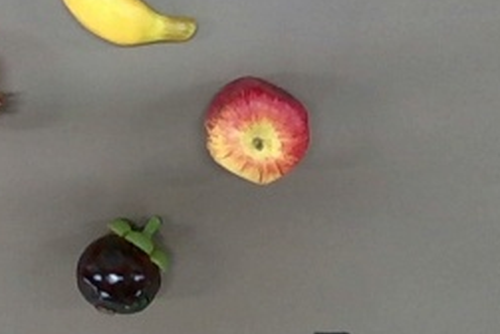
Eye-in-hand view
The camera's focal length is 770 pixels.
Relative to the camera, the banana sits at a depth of 53 cm.
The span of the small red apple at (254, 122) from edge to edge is 7 cm.
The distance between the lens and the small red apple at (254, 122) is 51 cm.
